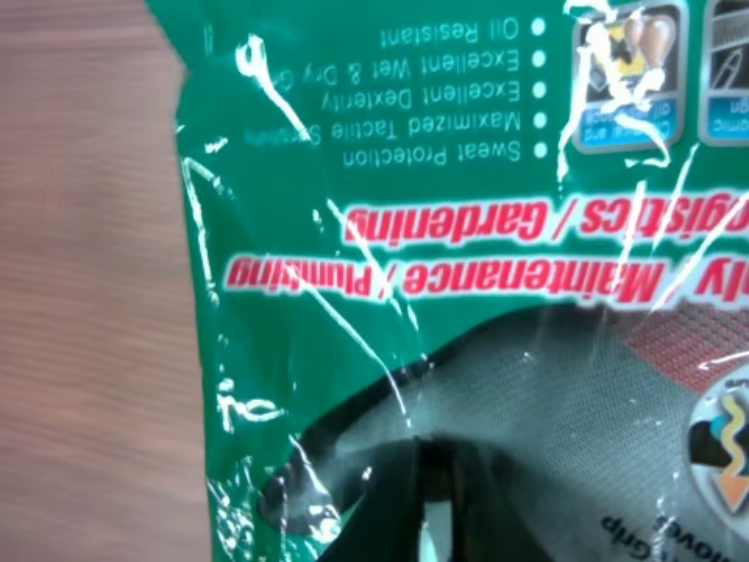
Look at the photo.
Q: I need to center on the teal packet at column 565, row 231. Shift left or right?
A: right
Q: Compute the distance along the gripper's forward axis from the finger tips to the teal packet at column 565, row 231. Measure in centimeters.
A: 1.2
